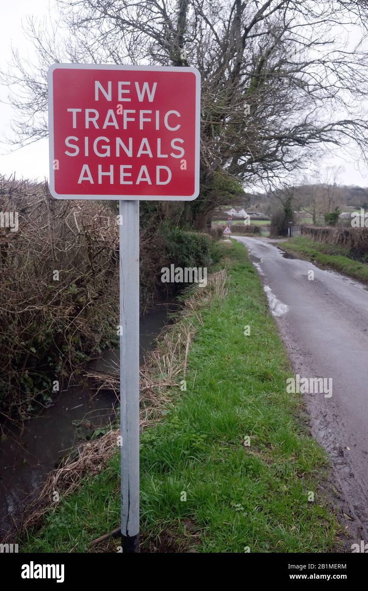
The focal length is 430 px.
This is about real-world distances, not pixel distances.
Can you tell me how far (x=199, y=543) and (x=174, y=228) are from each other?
1172 cm

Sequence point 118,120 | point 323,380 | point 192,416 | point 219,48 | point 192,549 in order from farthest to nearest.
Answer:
point 219,48, point 323,380, point 192,416, point 192,549, point 118,120

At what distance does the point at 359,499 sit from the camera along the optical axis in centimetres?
335

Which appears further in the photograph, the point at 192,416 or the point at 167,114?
the point at 192,416

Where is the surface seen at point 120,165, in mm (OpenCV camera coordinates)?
(-306, -629, 2062)

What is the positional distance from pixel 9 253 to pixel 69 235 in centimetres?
172

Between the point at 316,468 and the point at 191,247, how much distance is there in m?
10.8

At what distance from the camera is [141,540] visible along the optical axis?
292 cm

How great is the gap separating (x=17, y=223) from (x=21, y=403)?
2.54 m

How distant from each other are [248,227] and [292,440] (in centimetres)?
4819

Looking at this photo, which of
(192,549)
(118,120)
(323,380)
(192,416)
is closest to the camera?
(118,120)

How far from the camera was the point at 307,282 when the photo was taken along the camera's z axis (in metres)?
14.5

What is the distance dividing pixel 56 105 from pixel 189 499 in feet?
8.96

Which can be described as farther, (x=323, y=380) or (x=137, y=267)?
(x=323, y=380)

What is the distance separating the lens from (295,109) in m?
14.6

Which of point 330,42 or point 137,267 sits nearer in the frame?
point 137,267

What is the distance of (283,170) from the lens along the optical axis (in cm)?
1761

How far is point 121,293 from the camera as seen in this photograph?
2.17 meters

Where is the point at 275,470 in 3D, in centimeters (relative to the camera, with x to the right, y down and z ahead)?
(75, 144, 351)

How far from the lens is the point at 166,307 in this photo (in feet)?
40.9

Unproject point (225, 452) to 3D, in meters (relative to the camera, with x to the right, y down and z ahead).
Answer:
(0.36, 1.37, 3.71)

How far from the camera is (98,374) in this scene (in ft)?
23.0

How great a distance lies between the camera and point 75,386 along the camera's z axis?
719 centimetres
